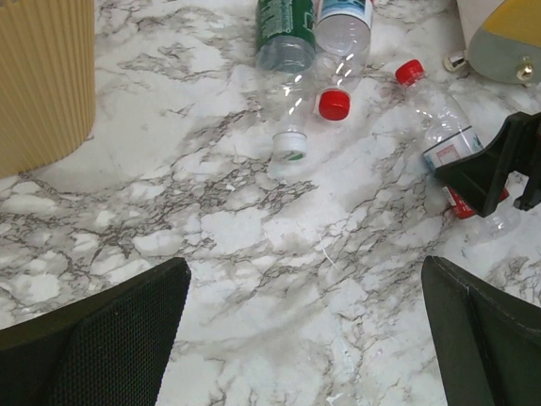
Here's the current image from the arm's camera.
Tell me which way, left or right, the TCP should go for the bottle at (286, 10). Reply in plain English.
Aligning the TCP with the bottle at (286, 10) requires a shift to the left.
At what distance from the camera does the bottle at (286, 10) appear? Reply in plain English.
In this image, the depth of the bottle at (286, 10) is roughly 15.5 inches.
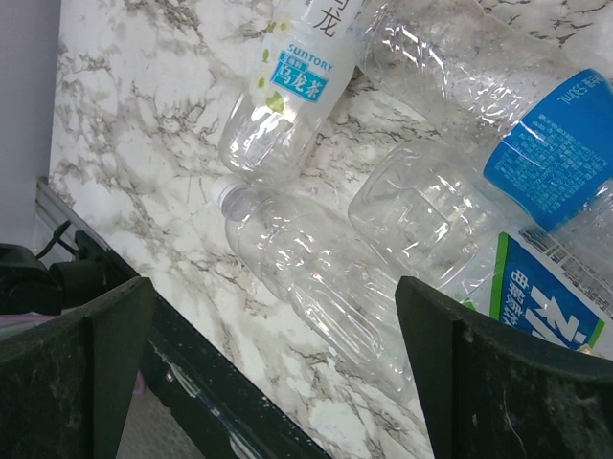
Tell me which way, left or right, the TCP should go for the white flower-print bottle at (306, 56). Reply in plain English.
Aligning the TCP with the white flower-print bottle requires a shift to the right.
At what distance from the camera does the white flower-print bottle appear? Reply in plain English.
In this image, the depth of the white flower-print bottle is roughly 9.7 inches.
